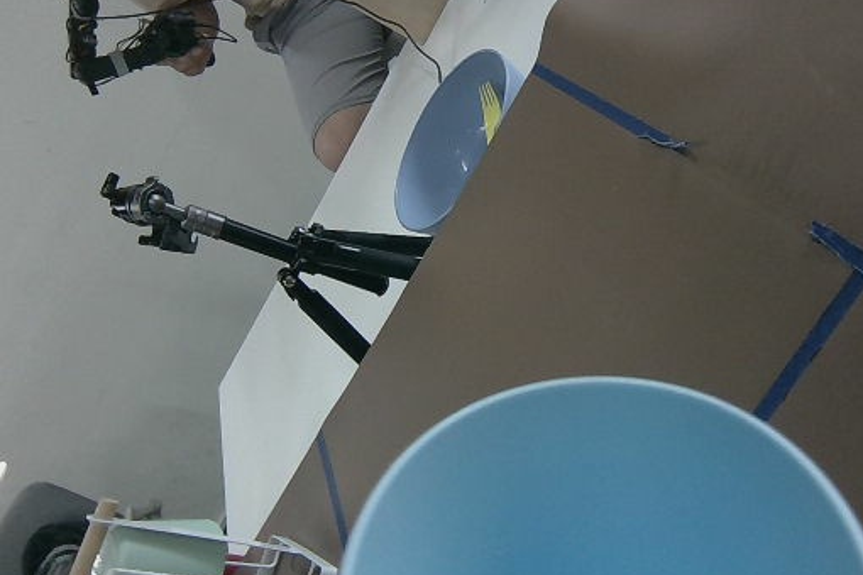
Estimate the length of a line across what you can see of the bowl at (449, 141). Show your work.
True size ≈ 19.7 cm
Edge pixels: (403, 226), (496, 53)
Size in pixels = √((496 − 403)² + (226 − 53)²) = 196 px
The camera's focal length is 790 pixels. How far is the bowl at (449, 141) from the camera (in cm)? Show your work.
Distance from the camera = focal length × true size / size in pixels = 790 × 19.7 / 196 = 79.4 cm
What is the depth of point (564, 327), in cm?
51.5
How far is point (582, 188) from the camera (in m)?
0.553
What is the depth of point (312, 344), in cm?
114.4
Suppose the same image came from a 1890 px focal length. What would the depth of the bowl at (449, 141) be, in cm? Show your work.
Distance from the camera = focal length × true size / size in pixels = 1890 × 19.7 / 196 = 190.0 cm
